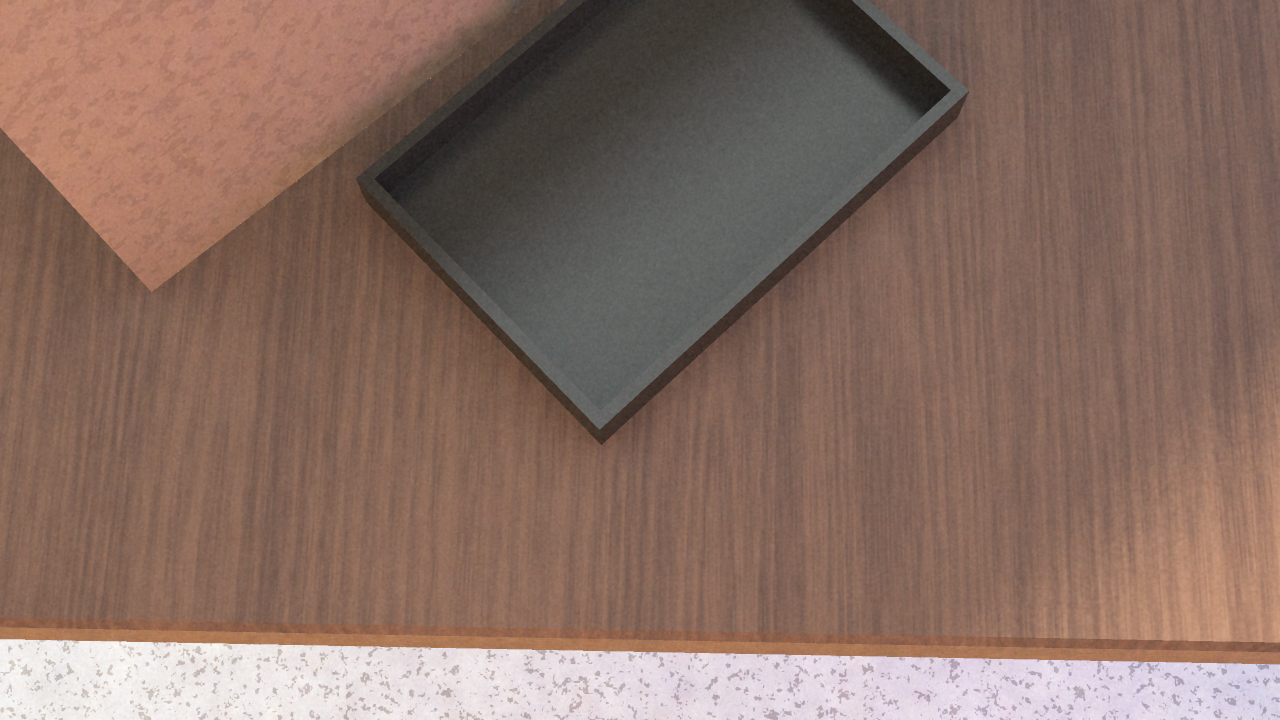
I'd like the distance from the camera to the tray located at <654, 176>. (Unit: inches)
~15 inches
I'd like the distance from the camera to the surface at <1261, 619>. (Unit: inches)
~14 inches
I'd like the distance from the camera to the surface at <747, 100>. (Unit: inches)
~16 inches
